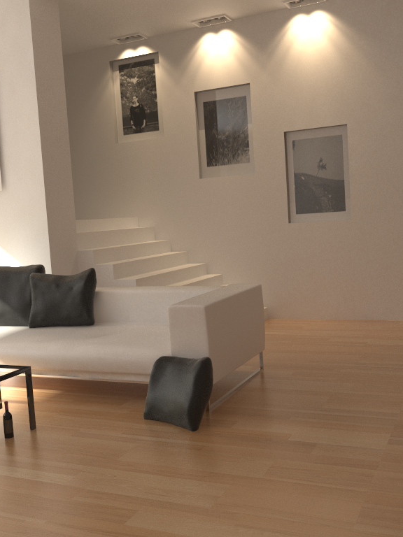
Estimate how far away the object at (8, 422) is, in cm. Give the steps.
Endpoints: (6, 400), (9, 438)
Physical span ~ 24.4 cm
Span in pixels = sqrt((9 - 6)**2 + (438 - 400)**2) = 38 px
Focal length ~ 620 px
Depth = focal length * physical span / span in pixels = 620 * 24.4 / 38 = 398.1 cm
